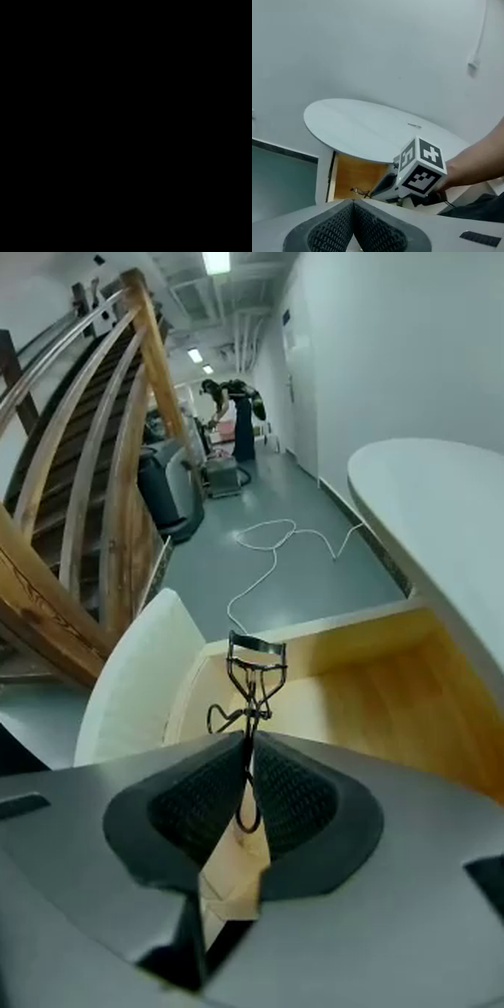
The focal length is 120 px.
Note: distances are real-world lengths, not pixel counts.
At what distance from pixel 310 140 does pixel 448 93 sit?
122.2cm

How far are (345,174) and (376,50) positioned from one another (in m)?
0.781

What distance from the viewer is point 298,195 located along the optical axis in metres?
0.748

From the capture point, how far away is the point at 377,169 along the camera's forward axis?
520 mm

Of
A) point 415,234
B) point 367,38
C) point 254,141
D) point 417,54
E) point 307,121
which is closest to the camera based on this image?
point 415,234

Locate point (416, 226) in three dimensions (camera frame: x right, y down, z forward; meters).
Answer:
(0.025, 0.055, 0.057)

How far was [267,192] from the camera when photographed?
0.623 metres

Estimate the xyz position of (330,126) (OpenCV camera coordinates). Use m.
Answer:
(-0.162, -0.001, 0.393)

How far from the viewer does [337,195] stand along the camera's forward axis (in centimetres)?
41.0

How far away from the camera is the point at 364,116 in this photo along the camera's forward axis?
582mm

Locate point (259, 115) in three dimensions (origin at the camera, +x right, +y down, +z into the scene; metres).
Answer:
(-1.079, -0.137, 0.797)

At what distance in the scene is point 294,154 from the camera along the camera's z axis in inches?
39.78

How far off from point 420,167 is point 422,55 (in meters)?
0.862

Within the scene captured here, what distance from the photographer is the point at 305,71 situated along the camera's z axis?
74.3 cm

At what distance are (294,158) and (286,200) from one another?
18.66 inches

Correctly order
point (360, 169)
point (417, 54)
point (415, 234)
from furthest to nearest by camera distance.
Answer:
point (417, 54) > point (360, 169) > point (415, 234)

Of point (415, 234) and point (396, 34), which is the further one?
point (396, 34)

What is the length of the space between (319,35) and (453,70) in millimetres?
975

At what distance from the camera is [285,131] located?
900 millimetres

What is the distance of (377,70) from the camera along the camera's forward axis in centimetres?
81.2

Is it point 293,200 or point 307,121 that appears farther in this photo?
point 293,200

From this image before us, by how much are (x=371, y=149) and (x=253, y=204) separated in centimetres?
101.5

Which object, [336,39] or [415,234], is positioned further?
[336,39]
